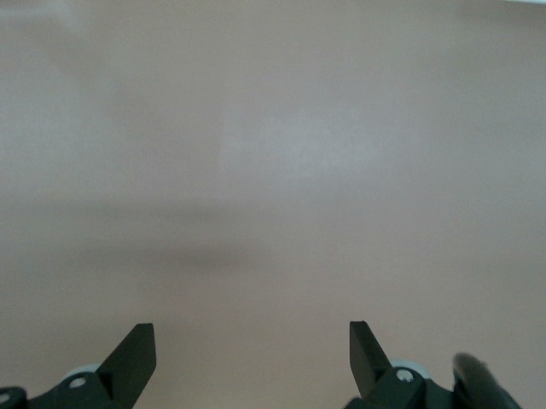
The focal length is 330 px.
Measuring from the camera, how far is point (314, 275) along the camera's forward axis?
646 mm

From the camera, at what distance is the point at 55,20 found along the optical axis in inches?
23.28

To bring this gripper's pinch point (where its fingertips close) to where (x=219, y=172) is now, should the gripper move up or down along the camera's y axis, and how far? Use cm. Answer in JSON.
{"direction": "up", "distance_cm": 12.3}

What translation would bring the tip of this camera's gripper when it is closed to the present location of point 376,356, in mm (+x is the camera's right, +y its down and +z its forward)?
(47, -6, -46)

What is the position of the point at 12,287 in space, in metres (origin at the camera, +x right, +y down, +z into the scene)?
(-0.498, 0.155, 0.619)

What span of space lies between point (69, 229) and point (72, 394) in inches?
24.20

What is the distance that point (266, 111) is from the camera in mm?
619

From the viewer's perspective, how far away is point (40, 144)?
606 millimetres

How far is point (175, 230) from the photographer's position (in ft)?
2.06

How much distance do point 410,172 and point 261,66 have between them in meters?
0.35

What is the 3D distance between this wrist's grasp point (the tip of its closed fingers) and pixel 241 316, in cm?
50.9

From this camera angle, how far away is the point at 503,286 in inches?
26.16

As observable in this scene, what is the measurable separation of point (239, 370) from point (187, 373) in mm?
103

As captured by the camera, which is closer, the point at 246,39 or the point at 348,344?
the point at 246,39

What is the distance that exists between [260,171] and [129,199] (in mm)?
253

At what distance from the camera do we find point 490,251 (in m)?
0.66

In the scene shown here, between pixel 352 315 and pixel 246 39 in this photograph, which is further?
pixel 352 315

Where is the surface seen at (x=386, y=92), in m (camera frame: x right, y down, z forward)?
(0.211, -0.216, 0.624)

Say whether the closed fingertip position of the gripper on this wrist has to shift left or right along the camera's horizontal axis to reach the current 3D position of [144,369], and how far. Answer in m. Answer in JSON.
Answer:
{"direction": "left", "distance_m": 0.046}

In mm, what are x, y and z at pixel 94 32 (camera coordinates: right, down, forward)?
(-330, -316, 596)

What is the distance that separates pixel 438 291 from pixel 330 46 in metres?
0.52

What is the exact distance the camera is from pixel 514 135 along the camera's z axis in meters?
0.64

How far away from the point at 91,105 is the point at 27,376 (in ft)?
1.74

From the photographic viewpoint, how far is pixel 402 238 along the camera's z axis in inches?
25.54
